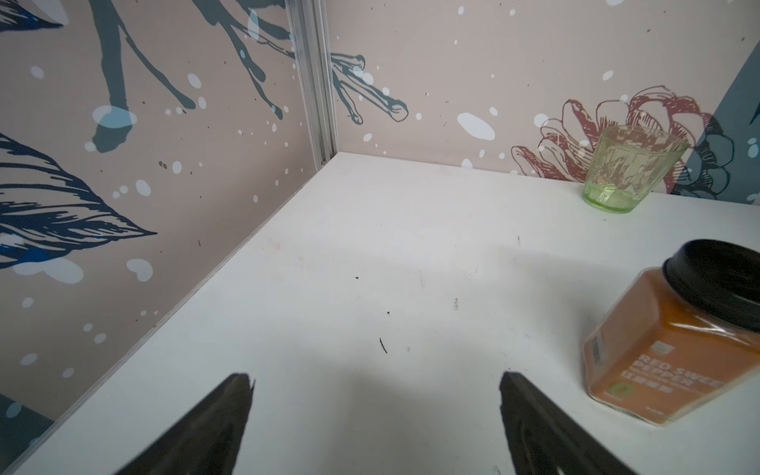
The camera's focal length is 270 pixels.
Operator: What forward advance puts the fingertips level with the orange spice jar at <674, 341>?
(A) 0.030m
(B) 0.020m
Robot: (A) 0.030m
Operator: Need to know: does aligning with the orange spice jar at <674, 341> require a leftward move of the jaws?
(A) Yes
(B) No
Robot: (B) No
